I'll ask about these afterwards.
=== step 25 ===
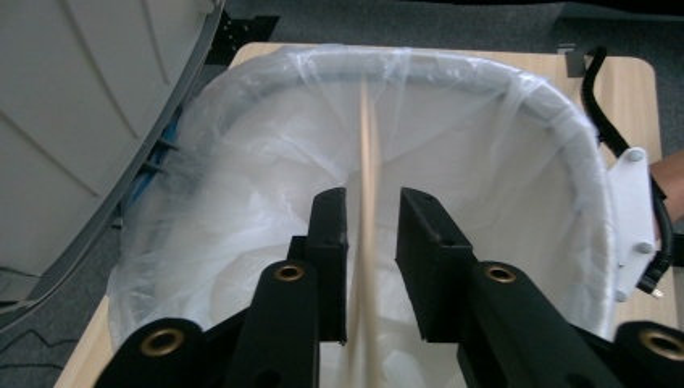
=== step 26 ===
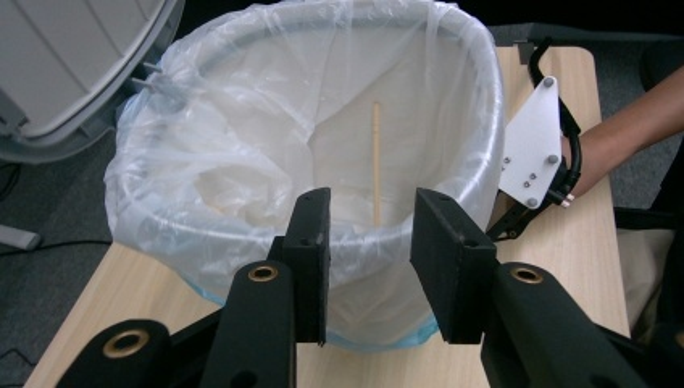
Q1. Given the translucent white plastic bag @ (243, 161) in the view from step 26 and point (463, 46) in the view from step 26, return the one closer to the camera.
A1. point (463, 46) in the view from step 26

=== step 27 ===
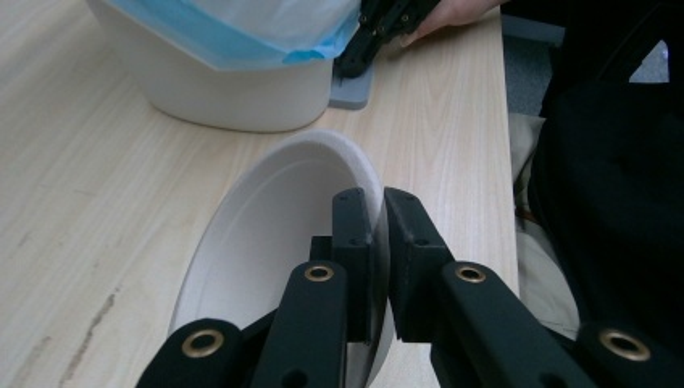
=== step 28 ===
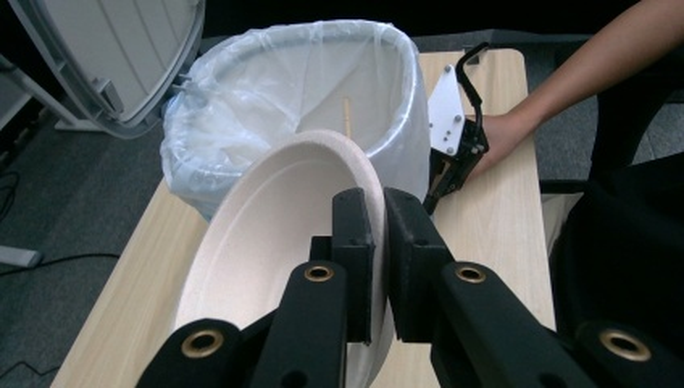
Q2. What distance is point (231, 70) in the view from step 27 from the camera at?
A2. 21.3 centimeters

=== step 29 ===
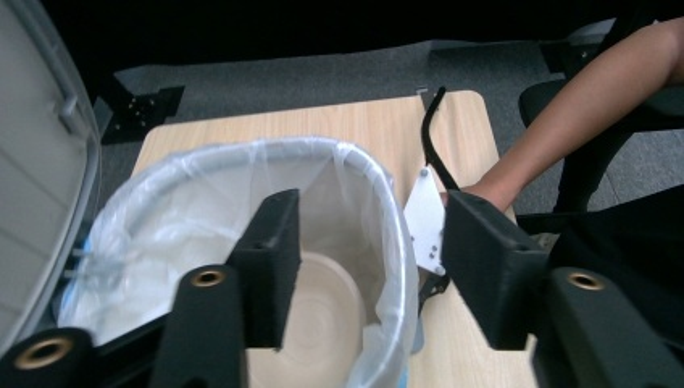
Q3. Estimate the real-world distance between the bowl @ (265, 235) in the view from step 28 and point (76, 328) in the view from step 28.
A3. 142.2 centimeters

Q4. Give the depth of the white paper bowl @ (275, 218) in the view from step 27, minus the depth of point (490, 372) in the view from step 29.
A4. -16.8 centimeters

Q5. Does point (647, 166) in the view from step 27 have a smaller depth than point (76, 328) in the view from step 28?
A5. yes

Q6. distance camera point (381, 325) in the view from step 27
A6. 8.8 centimeters

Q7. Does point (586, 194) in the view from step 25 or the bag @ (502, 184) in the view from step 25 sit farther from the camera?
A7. the bag @ (502, 184) in the view from step 25

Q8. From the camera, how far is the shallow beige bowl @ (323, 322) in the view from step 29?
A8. 34.9 centimeters

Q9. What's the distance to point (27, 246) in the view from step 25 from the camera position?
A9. 12.7 centimeters

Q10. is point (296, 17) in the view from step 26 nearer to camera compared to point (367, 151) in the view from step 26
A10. yes

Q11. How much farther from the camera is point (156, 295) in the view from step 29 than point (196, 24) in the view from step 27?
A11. 6.6 centimeters

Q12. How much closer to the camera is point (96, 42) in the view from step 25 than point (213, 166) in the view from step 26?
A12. 10.1 centimeters

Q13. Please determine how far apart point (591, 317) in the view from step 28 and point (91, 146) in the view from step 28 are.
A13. 214.2 centimeters

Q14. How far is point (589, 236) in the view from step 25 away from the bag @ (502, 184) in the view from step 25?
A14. 8.5 centimeters

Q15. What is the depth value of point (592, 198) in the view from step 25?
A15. 13.8 centimeters

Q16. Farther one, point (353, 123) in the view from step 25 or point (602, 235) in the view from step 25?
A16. point (353, 123) in the view from step 25

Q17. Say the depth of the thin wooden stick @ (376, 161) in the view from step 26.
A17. 33.3 centimeters

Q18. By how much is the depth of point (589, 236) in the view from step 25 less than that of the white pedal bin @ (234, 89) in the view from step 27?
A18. 12.6 centimeters

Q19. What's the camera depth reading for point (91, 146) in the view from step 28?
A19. 179.4 centimeters

